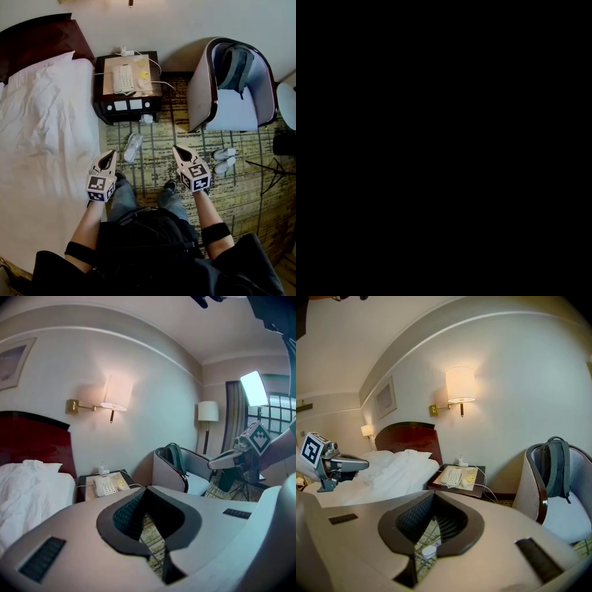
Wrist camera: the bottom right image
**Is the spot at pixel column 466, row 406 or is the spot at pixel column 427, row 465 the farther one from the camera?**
The spot at pixel column 427, row 465.

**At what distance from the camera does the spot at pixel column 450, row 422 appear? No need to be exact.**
0.97 m.

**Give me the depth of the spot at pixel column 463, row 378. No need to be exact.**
0.60 m.

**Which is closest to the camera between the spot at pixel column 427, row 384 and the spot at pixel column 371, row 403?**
The spot at pixel column 427, row 384.

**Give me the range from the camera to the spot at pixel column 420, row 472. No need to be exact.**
0.85 m.

